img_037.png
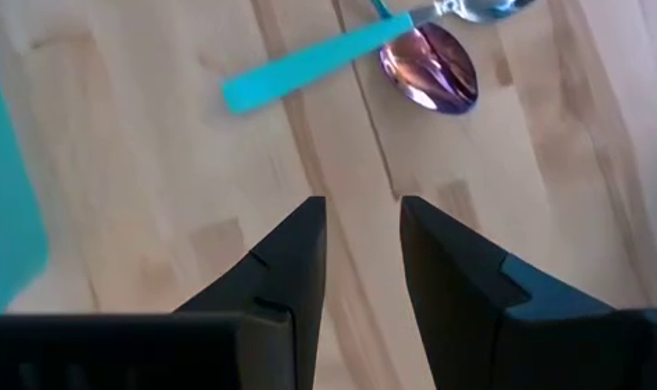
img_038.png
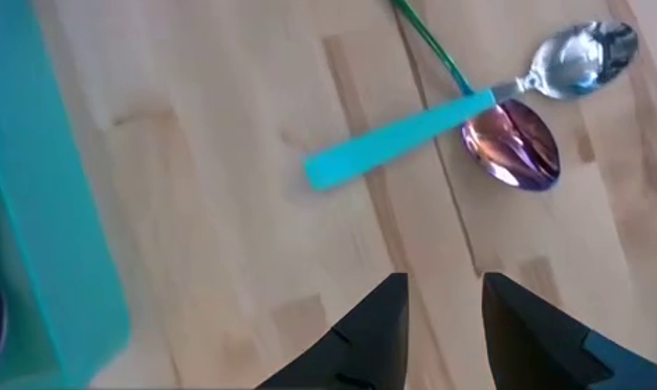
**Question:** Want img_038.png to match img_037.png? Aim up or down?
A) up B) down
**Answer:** B)

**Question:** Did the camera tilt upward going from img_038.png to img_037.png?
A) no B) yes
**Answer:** A)

